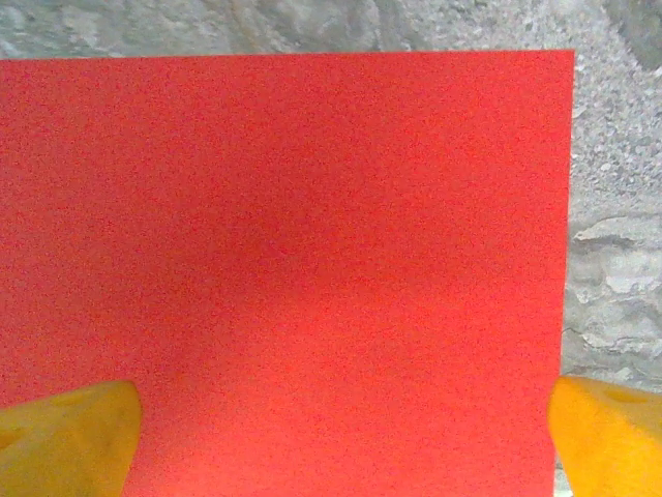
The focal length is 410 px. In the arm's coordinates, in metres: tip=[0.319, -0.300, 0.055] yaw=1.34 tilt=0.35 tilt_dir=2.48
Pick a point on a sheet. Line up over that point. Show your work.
Sheet: at (290, 259)
Going straight down, the gripper lands at: (324, 344)
Offset right in the picture ≈ -0.011 m
Offset up in the picture ≈ 0.027 m
Picture right, in the arm's axes = (cos(yaw), sin(yaw)) = (cos(1.34), sin(1.34)) = (0.229, 0.973)
Picture up, in the arm's axes = (-sin(yaw), cos(yaw)) = (-0.973, 0.229)
Move = offset right · picture right + offset up · picture up = -0.011 · (0.229, 0.973) + 0.027 · (-0.973, 0.229) = (-0.029, -0.005) m
Target = tip + move = (0.319, -0.300) + (-0.029, -0.005) = (0.290, -0.305) m
Distance to move = √((-0.029)² + (-0.005)²) = 0.029 m
Already lined up (within 0.02 m)? 0.029 ≥ 0.02, so no
